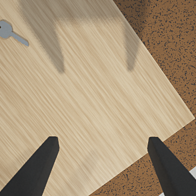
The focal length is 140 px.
Checking: how far is the key near (8, 32) from point (146, 126) (cm)? Leave out the unit. 22.9
Distance of point (133, 84) from the lens (cm)? Leave out the unit. 19.9
What is the distance between the camera and point (29, 49) (cm)? Leave out the unit. 19.6
Camera-to-key near (8, 32) range (cm)? Leave out the unit. 19.1
